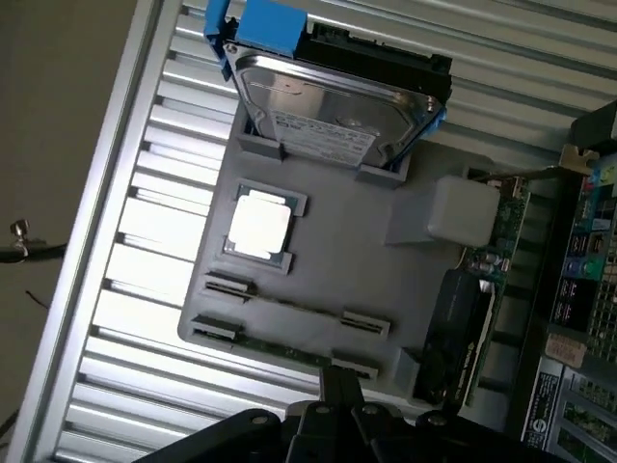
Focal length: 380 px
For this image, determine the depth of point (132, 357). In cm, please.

31.2 cm.

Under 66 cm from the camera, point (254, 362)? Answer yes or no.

Yes.

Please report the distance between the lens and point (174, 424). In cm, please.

31.0 cm.

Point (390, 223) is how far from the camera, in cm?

30.1 cm.

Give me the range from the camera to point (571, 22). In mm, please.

321 mm.

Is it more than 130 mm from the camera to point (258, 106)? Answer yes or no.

Yes.

